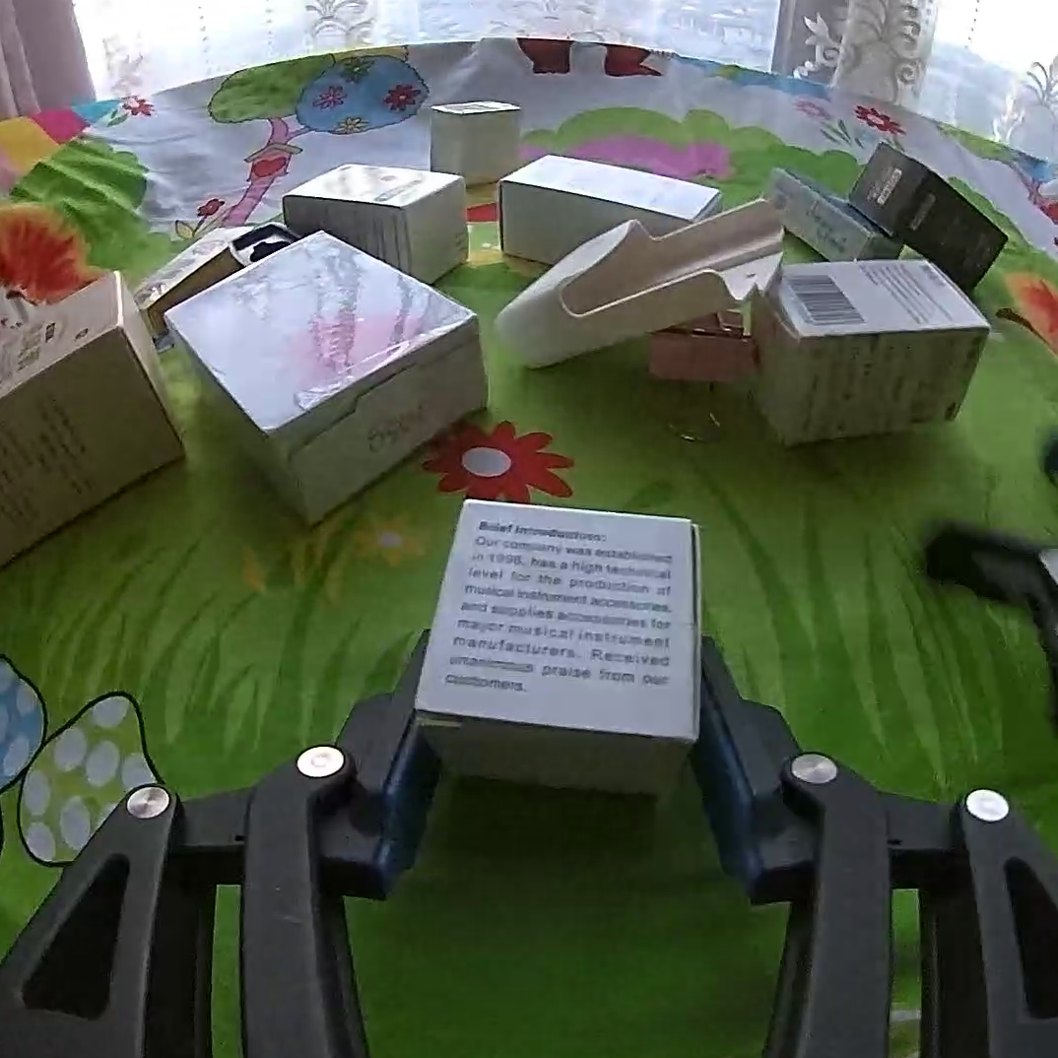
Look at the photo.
Query: The gripper's maximum opening is 9.2 cm. Is the small white box at (567, 628) narrow enough to go between the fingers? (Y/N)
Result: Y.
Query: If the robot picked up the small white box at (567, 628) and carried it to the green cartoon cloth at (824, 559), would that object end up farther from the camera or closer to it than where it started?
Result: Farther.
Query: To end up at the small white box at (567, 628), does the glossy white box at (326, 362) have to move farther from the camera or closer to it?
Result: Closer.
Query: camera frame: the location of the black box at (932, 214) relative to the glossy white box at (326, 362), as left/right, up/down, forward/back distances?
Result: Right: 22.7 cm, up: 9.4 cm, forward: 7.9 cm.
Query: Keeping the barcode box at (873, 347) where it is, which way must the small white box at (567, 628) be moved to reach it, right or left?
Result: Right.
Query: For the small white box at (567, 628) to end up at the green cartoon cloth at (824, 559), does it shift right or left?
Result: Right.
Query: Using the barcode box at (873, 347) as the baseline, is the black box at (932, 214) farther from the camera or closer to it?
Result: Farther.
Query: Vertical direction only, in the image: which way is the green cartoon cloth at (824, 559) from the glossy white box at (326, 362), up or down?
Result: Down.
